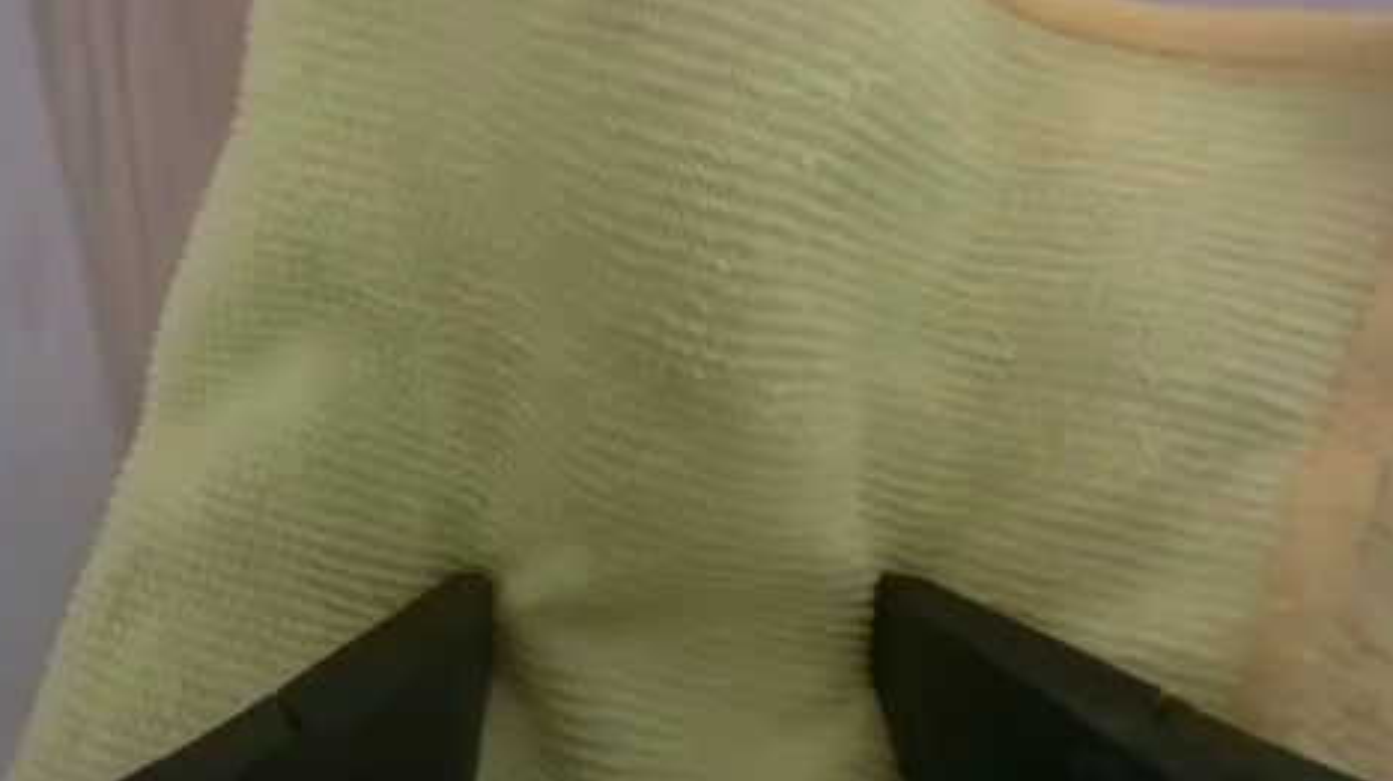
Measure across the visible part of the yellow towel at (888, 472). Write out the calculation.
Physical size: about 12.5 cm
Edge pixels: (193, 253), (1322, 610)
Size in pixels = sqrt((1322 - 193)^2 + (610 - 253)^2) = 1184 px
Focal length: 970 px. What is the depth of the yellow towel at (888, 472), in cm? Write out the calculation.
Distance from the camera = focal length * physical size / size in pixels = 970 * 12.5 / 1184 = 10.2 cm
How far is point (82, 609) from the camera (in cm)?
10.0
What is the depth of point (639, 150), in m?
0.093
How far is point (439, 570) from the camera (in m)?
0.103
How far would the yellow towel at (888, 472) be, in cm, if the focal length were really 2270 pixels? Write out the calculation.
Distance from the camera = focal length * physical size / size in pixels = 2270 * 12.5 / 1184 = 24.0 cm
